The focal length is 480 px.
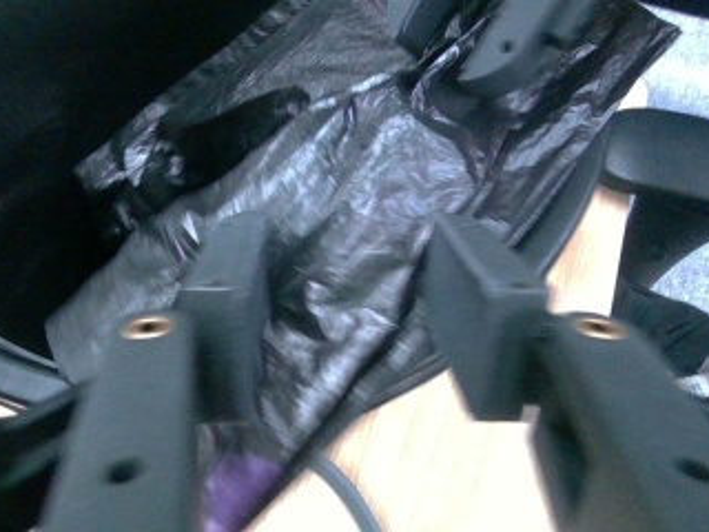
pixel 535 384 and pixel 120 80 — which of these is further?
pixel 120 80

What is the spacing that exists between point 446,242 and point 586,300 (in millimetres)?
365

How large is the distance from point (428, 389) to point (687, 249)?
1.187 ft

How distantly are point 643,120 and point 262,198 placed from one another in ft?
1.493

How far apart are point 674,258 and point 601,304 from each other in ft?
0.699

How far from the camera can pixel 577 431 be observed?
6.7 centimetres

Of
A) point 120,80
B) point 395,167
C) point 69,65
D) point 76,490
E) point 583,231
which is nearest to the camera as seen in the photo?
point 76,490

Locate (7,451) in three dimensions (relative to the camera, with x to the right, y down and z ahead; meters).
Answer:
(-0.048, 0.026, 0.063)

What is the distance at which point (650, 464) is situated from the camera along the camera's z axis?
5.4 centimetres

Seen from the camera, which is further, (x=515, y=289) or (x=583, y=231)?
(x=583, y=231)

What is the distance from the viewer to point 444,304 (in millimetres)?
102

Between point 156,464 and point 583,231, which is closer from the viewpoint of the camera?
point 156,464

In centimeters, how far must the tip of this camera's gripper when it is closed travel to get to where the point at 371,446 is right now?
28.8

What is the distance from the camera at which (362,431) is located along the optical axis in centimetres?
36.3

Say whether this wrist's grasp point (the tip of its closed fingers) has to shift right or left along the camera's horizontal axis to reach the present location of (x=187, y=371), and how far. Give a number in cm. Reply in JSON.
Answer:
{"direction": "left", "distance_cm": 2.0}

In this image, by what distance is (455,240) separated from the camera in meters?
0.100

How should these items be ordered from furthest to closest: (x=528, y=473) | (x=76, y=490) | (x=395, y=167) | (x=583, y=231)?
(x=583, y=231), (x=528, y=473), (x=395, y=167), (x=76, y=490)

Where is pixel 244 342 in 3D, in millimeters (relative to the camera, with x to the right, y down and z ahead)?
(-19, 13, 83)

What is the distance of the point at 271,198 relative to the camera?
0.462ft

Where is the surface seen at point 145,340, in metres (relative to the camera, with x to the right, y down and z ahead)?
(-0.033, 0.012, 0.073)

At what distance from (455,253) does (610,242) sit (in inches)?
15.89

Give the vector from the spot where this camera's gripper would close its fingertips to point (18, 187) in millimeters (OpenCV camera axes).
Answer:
(-150, -31, 100)

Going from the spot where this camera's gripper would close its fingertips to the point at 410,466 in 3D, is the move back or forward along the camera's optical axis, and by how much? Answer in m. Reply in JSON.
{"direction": "forward", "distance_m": 0.249}

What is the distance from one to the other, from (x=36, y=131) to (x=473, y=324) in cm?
22.4

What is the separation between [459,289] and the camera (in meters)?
0.094

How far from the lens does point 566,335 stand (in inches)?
3.03

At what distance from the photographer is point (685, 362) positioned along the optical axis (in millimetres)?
408
